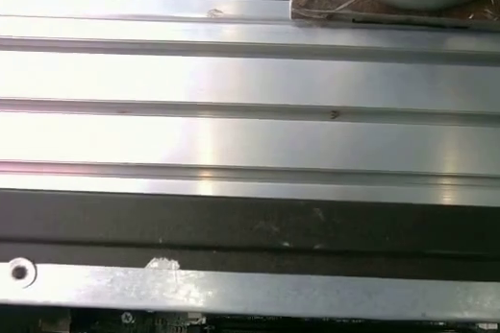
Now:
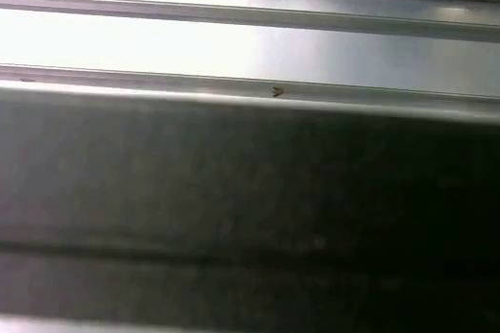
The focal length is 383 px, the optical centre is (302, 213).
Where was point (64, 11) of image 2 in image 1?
[154, 53]
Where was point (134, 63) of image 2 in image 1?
[216, 96]
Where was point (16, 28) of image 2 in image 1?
[116, 70]
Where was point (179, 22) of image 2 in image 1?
[252, 59]
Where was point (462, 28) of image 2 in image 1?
[490, 56]
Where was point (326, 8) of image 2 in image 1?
[374, 42]
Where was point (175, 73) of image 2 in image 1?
[251, 103]
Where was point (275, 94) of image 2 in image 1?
[333, 116]
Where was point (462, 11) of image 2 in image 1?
[489, 41]
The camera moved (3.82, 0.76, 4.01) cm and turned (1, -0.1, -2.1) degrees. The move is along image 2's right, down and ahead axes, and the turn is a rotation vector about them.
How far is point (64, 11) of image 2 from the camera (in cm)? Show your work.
Same point in image 1: (154, 53)
Lens distortion: small
Without the rotation = (154, 53) rotated by (-1, 0.1, 2.1) degrees = (162, 56)
Parallax in x = 162 - 64 = 98 px
Pixels from centre = 162 - 302 = -140 px
Depth = (focal length * move right - pixels from centre * move ahead) / parallax = (383 * 3.82 - (-140) * 4.01) / 98 = (1463.06 - (-561.4)) / 98 = 2024.46 / 98 = 20.7 cm
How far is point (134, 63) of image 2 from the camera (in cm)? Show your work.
Same point in image 1: (216, 96)
Lens distortion: small
Without the rotation = (216, 96) rotated by (-1, 0.1, 2.1) degrees = (221, 100)
Parallax in x = 221 - 134 = 87 px
Pixels from centre = 221 - 302 = -81 px
Depth = (focal length * move right - pixels from centre * move ahead) / parallax = (383 * 3.82 - (-81) * 4.01) / 87 = (1463.06 - (-324.81)) / 87 = 1787.87 / 87 = 20.6 cm
